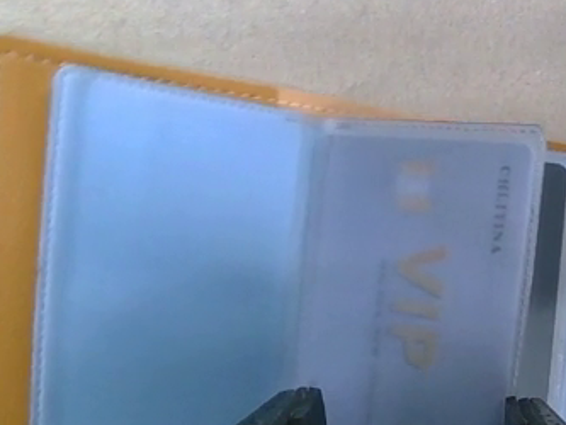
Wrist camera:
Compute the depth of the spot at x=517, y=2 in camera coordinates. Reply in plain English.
7.9 in or so.
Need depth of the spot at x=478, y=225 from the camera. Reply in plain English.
5.7 in, roughly.
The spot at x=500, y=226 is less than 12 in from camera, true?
yes
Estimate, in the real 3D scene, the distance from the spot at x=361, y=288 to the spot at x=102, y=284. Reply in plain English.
About 2.1 in, straight-line.
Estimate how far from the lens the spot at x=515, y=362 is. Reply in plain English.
Looks like 5.5 in.
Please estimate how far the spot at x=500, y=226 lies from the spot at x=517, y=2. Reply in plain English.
Straight line: 3.4 in.
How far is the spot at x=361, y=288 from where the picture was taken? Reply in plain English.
Looks like 6.2 in.
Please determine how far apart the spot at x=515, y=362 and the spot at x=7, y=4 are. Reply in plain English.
It's about 4.9 in.
